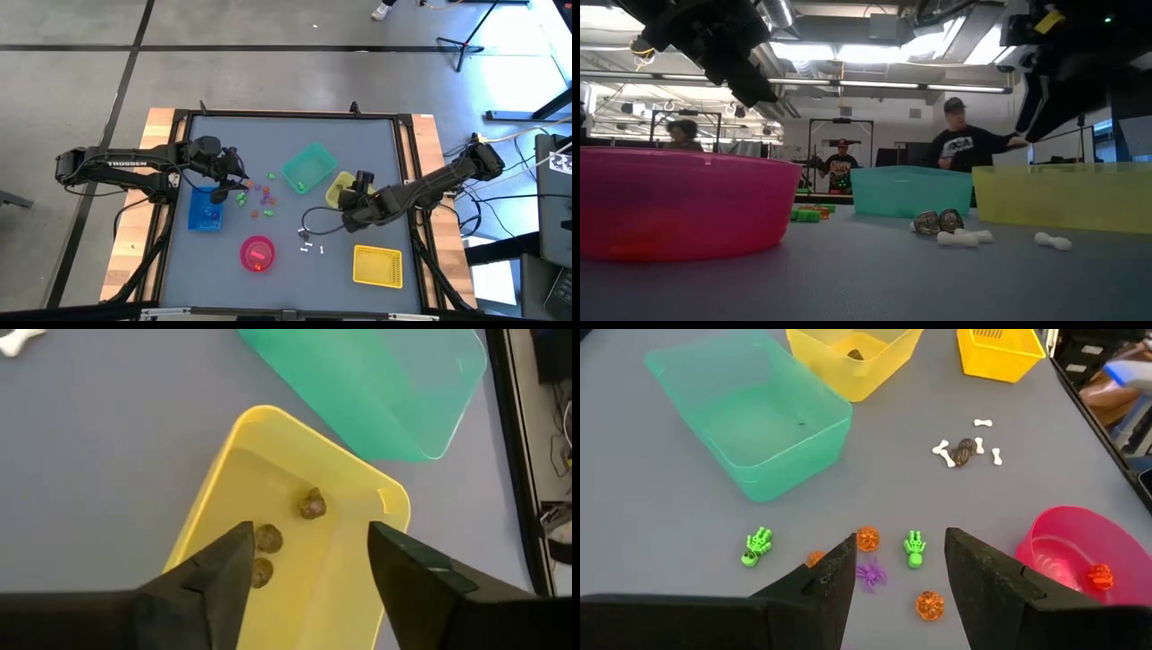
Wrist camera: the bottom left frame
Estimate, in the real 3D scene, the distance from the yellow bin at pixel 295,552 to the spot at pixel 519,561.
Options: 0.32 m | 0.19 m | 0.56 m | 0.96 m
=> 0.32 m
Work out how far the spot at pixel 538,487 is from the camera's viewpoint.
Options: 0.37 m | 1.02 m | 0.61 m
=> 0.37 m
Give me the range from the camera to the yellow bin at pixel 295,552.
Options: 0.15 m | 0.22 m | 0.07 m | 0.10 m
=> 0.22 m
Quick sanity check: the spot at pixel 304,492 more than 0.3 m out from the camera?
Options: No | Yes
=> No
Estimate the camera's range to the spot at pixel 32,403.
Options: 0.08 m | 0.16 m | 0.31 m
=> 0.16 m
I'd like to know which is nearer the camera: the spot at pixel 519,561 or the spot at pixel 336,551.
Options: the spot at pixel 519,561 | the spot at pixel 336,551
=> the spot at pixel 336,551
